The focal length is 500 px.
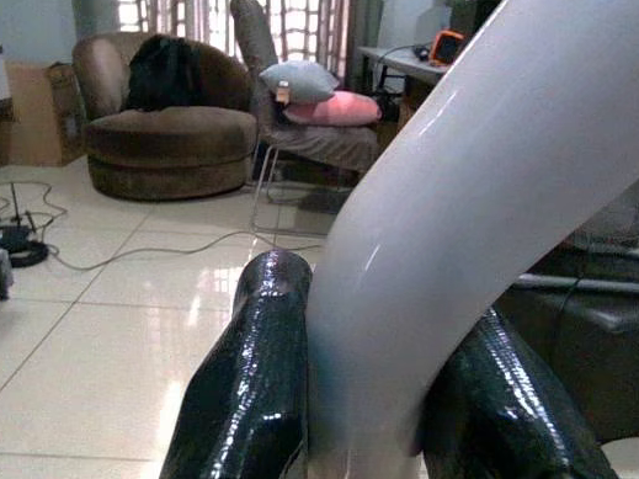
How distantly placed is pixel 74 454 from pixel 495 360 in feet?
3.301

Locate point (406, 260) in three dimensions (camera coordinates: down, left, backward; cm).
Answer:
(0.3, -1.1, -6.1)

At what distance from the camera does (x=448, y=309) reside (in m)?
0.062

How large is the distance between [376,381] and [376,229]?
0.020 meters

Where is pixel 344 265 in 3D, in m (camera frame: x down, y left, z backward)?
(0.004, -0.003, -0.068)

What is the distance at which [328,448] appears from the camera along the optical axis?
77 mm

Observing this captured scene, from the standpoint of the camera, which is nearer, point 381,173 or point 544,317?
point 381,173

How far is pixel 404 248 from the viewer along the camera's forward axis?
0.202 ft

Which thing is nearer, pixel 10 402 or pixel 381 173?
pixel 381 173

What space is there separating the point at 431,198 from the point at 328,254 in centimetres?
1.9

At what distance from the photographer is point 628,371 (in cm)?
90.9

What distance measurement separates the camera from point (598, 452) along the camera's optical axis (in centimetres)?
6.1

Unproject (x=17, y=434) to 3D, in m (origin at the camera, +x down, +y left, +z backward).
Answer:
(0.358, 0.555, -0.904)

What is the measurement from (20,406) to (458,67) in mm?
1133

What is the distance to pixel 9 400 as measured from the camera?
0.972 m

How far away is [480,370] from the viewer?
5.9 cm

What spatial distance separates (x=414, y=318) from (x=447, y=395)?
0.011m

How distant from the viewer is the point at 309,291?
7.7cm

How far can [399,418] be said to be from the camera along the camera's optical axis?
0.230ft

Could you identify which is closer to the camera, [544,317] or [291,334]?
[291,334]
